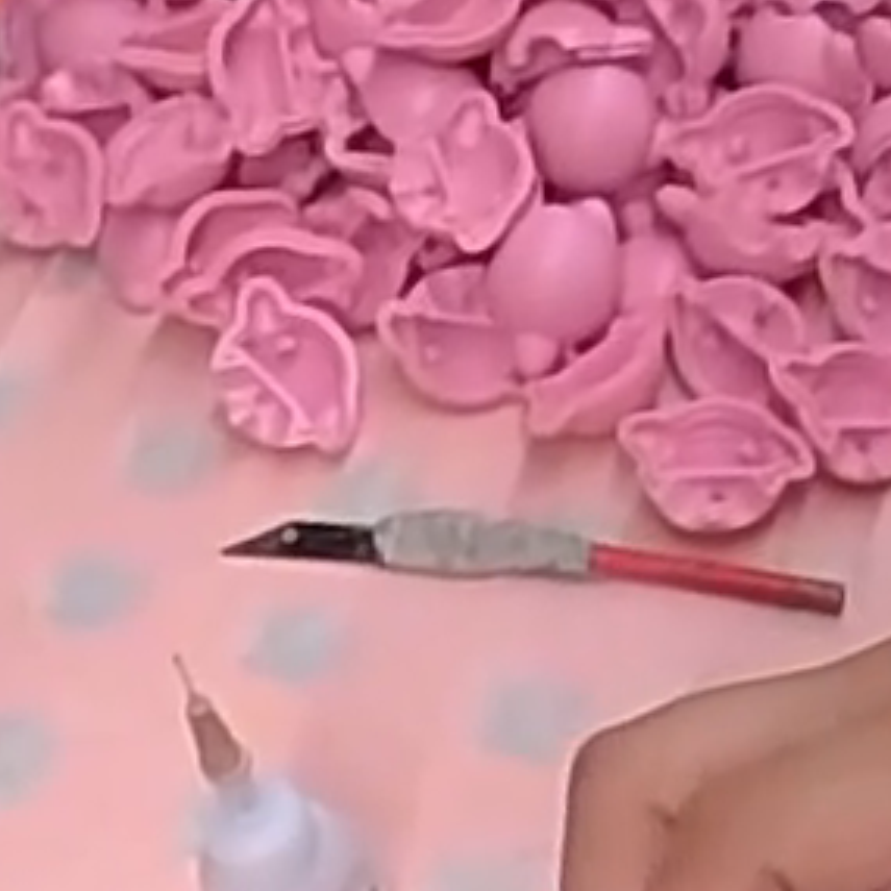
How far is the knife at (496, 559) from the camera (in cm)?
43.1
